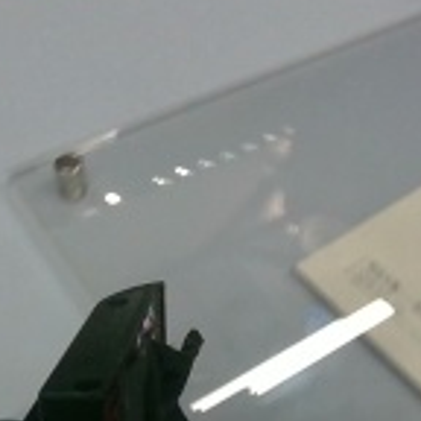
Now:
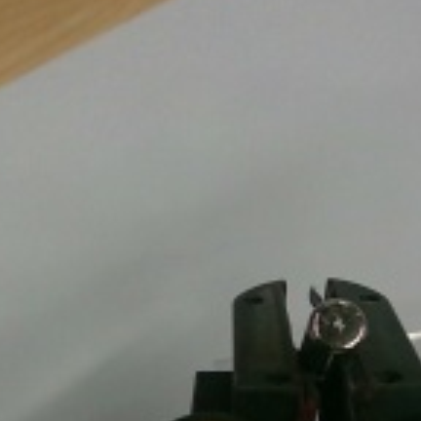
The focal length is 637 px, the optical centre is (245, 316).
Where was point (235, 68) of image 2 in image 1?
[55, 34]
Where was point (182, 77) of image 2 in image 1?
[3, 37]
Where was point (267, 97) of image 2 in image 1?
[76, 57]
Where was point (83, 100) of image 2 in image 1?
out of view
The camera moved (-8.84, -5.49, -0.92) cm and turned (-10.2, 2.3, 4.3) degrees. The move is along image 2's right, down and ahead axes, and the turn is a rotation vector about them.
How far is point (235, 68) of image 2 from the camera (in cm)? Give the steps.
In image 1: (55, 34)
Lens distortion: small
Without the rotation = (55, 34) rotated by (10.2, -2.3, -4.3) degrees = (-22, -102)
Parallax in x = -22 − 235 = -257 px
Pixels from centre = -22 − 245 = -267 px
Depth = (focal length × move right − pixels from centre × move ahead) ÷ parallax = (637 × (-8.84) − (-267) × (-0.92)) ÷ (-257) = (-5631.08 − 245.64) ÷ (-257) = -5876.72 ÷ (-257) = 22.9 cm
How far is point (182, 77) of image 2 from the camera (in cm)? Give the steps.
In image 1: (3, 37)
Lens distortion: small
Without the rotation = (3, 37) rotated by (10.2, -2.3, -4.3) degrees = (-81, -95)
Parallax in x = -81 − 182 = -263 px
Pixels from centre = -81 − 245 = -326 px
Depth = (focal length × move right − pixels from centre × move ahead) ÷ parallax = (637 × (-8.84) − (-326) × (-0.92)) ÷ (-263) = (-5631.08 − 299.92) ÷ (-263) = -5931 ÷ (-263) = 22.6 cm
